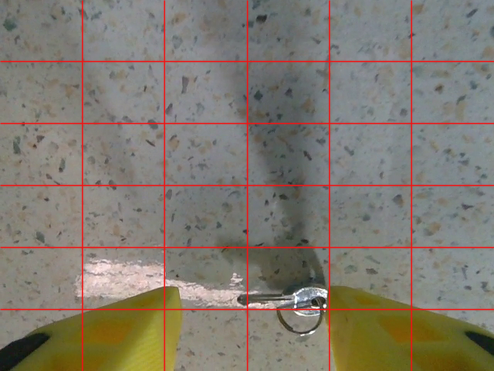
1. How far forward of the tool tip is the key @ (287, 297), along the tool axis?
0.7 cm
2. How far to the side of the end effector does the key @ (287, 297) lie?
Right by 1.2 cm
